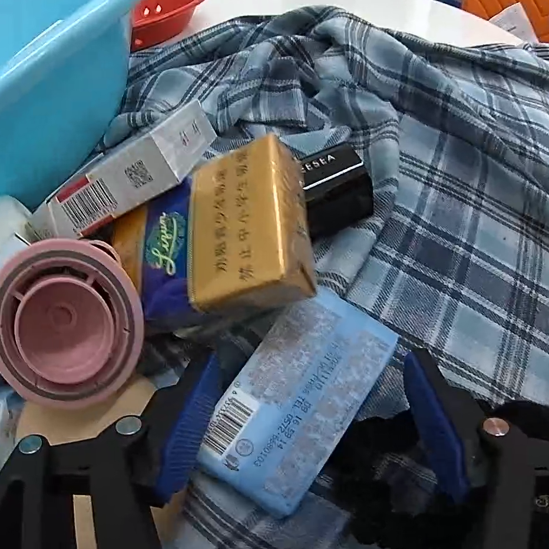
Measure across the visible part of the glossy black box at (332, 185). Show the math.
Physical size ~ 3.6 cm
Endpoints: (320, 151), (347, 226)
Size in pixels = sqrt((347 - 320)**2 + (226 - 151)**2) = 80 px
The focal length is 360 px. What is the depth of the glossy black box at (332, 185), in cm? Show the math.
Distance = focal length * physical size / size in pixels = 360 * 3.6 / 80 = 16.2 cm
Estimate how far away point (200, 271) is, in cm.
10.7
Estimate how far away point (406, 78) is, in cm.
20.2
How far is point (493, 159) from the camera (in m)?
0.182
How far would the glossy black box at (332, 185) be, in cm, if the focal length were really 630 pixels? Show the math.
Distance = focal length * physical size / size in pixels = 630 * 3.6 / 80 = 28.4 cm
